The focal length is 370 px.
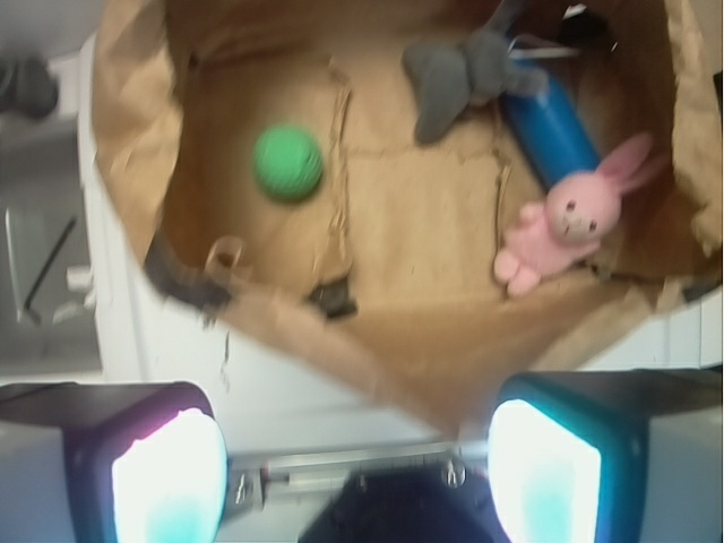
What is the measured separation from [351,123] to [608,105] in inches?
6.40

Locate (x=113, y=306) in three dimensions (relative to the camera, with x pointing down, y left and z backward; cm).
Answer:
(2.1, 16.3, -25.7)

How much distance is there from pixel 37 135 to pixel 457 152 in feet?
1.049

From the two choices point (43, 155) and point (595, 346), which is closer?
point (595, 346)

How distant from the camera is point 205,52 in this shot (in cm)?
22.8

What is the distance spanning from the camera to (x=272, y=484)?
0.247 meters

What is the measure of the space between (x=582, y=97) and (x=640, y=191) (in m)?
0.082

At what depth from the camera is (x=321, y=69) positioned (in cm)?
24.5

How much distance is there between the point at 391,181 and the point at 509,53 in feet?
0.324

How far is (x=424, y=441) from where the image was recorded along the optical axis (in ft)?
0.798

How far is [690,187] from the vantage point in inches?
5.01

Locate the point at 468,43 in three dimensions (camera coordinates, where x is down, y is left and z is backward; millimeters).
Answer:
(-132, -71, -203)

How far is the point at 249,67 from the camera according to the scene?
0.799 ft

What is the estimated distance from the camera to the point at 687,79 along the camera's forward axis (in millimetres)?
121

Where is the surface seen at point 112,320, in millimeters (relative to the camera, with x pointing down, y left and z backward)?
(31, 164, -257)

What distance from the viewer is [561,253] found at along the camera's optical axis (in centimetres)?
21.0

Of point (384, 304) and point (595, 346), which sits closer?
point (595, 346)

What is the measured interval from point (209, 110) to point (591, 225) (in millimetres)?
242

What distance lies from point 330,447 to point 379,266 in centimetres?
12.5

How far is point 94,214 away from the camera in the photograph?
0.854 ft

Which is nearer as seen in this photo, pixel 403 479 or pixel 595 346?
pixel 595 346
